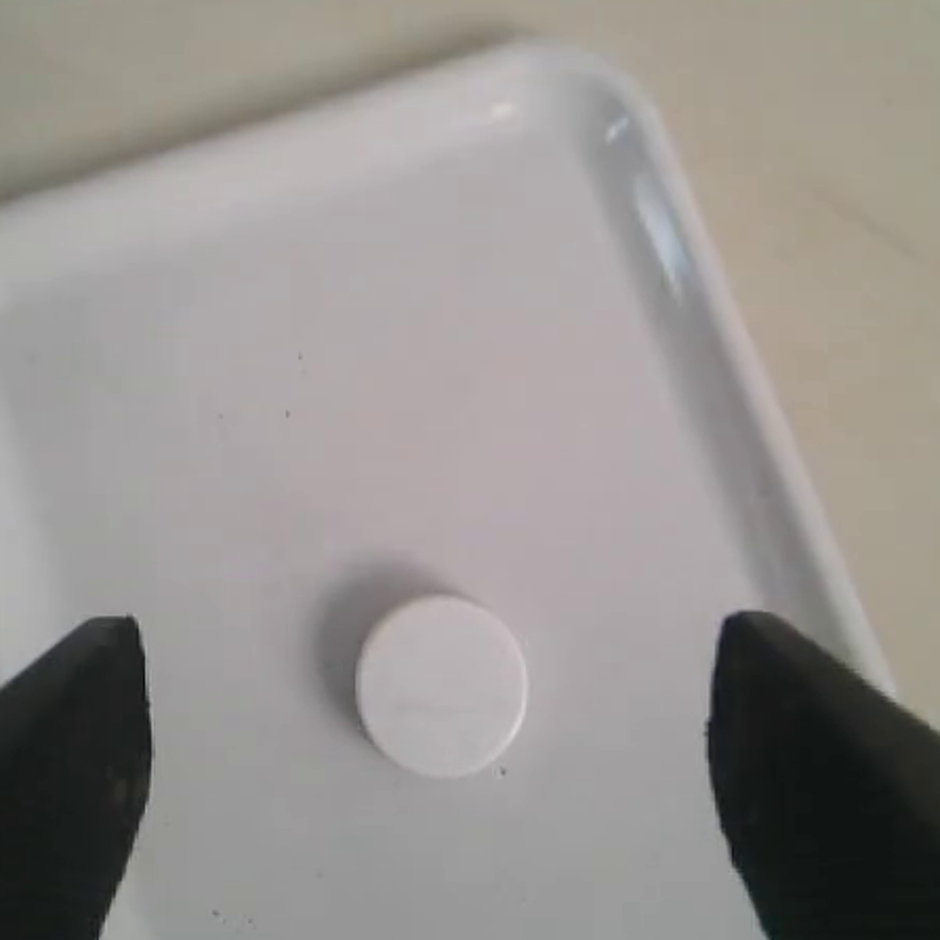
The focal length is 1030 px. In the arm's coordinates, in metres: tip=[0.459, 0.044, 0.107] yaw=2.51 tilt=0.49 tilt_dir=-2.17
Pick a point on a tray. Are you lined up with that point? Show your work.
Tray: pixel (268, 385)
Spot straight below the gripper: (425, 617)
Error right in the image ≈ -0.041 m
Error up in the image ≈ 0.056 m
Image right, in the arm's axes = (cos(yaw), sin(yaw)) = (cos(2.51), sin(2.51)) = (-0.807, 0.590)
Image up, in the arm's axes = (-sin(yaw), cos(yaw)) = (-0.590, -0.807)
Move = error right × image right + error up × image up = -0.041 × (-0.807, 0.590) + 0.056 × (-0.590, -0.807) = (0.000, -0.069) m
Target = tip + move = (0.459, 0.044) + (0.000, -0.069) = (0.459, -0.025) m
Length of the move = √(0.000² + (-0.069)²) = 0.069 m
Lined up (within 0.02 m)? 0.069 ≥ 0.02, so no
